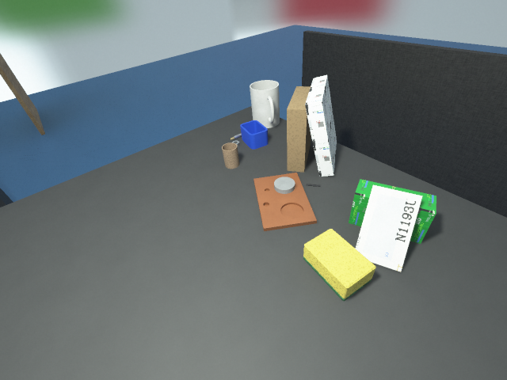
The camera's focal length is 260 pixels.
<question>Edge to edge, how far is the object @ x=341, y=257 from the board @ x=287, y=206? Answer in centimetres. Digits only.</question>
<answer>5</answer>
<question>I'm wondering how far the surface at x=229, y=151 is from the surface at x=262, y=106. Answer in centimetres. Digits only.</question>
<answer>21</answer>
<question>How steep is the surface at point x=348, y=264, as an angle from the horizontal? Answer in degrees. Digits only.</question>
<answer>0</answer>
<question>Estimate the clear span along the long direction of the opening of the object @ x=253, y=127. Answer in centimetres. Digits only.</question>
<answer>7</answer>
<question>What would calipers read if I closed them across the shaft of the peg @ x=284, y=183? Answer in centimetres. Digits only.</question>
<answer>4</answer>
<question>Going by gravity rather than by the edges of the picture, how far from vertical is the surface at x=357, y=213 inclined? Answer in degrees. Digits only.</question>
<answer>0</answer>
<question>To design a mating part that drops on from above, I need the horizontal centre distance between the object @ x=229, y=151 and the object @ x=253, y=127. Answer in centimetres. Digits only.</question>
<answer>12</answer>
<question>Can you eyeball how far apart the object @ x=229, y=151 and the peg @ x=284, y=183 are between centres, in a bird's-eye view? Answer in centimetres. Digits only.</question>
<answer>16</answer>
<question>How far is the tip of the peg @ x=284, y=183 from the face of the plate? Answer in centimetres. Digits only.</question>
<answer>1</answer>
